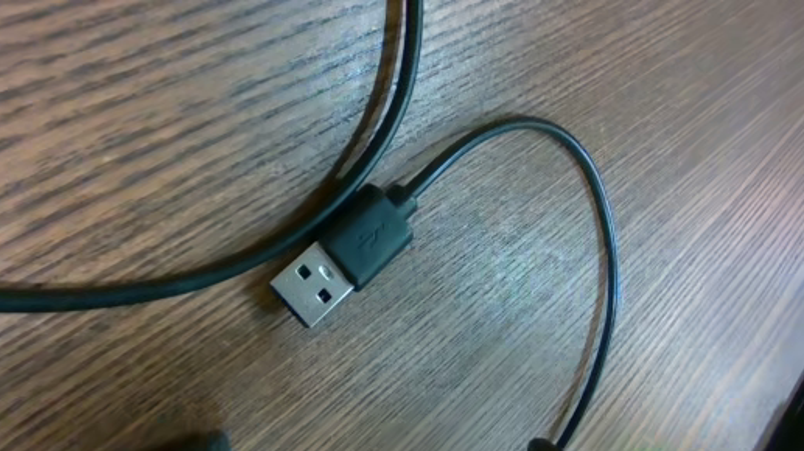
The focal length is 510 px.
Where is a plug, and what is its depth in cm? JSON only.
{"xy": [369, 234], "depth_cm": 10.2}
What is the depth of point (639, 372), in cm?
20.7
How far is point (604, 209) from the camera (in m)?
0.164
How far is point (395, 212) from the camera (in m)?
0.104
